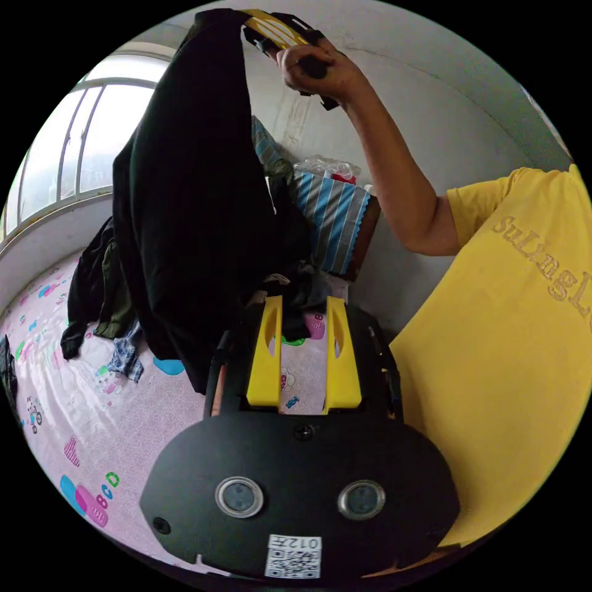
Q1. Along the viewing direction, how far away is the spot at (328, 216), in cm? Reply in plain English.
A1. The distance between the lens and the spot at (328, 216) is 115.6 cm.

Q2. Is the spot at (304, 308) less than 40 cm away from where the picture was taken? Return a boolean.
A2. False

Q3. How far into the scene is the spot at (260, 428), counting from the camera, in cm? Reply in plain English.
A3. The spot at (260, 428) lies at roughly 4.7 cm from the camera.

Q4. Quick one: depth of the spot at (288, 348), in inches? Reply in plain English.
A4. From the lens, the spot at (288, 348) is about 27.7 in away.

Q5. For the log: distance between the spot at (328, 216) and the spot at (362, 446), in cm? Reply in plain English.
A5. The spot at (328, 216) and the spot at (362, 446) are 130.7 cm apart.

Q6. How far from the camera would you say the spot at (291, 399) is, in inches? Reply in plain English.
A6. From the lens, the spot at (291, 399) is about 20.6 in away.

